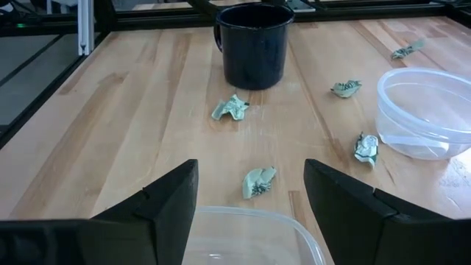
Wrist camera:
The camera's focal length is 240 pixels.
Is the closest approach of the TCP's axis to the black mug @ <254, 44> within 1.5 inches?

Nope

Is the black mug @ <254, 44> still farther away than 3.4 inches along the line the tool tip is pointing?

Yep

